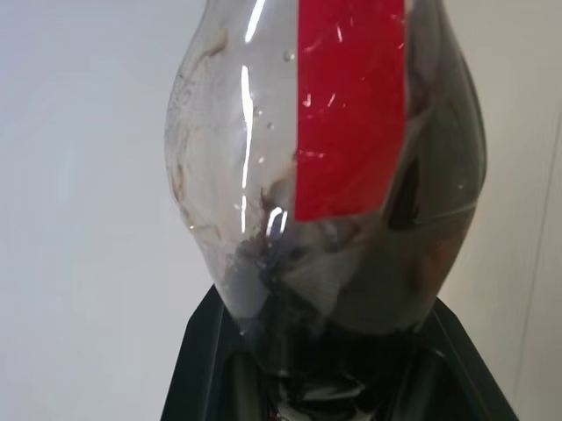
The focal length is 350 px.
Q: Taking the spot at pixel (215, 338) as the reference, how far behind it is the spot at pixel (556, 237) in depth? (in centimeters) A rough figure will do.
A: approximately 14 cm
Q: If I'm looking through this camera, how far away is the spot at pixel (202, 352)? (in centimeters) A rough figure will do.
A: approximately 6 cm
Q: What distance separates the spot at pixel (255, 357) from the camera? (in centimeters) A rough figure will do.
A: approximately 6 cm
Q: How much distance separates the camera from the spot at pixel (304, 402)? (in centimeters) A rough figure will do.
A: approximately 6 cm
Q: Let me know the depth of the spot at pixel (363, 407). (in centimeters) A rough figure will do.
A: approximately 7 cm
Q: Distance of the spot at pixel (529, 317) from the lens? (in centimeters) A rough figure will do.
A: approximately 20 cm
